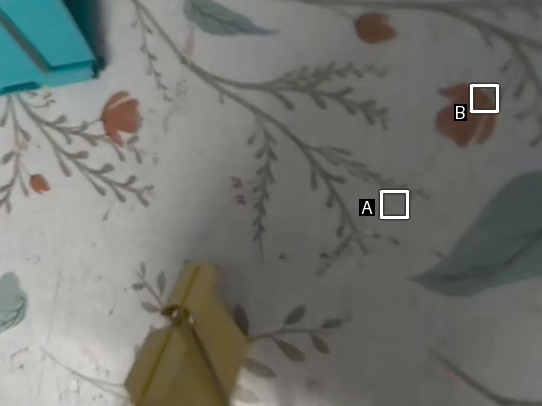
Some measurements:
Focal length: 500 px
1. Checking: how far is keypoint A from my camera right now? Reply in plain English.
I'd estimate 4.4 inches.
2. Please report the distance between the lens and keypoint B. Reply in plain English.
It's about 4.1 inches away.
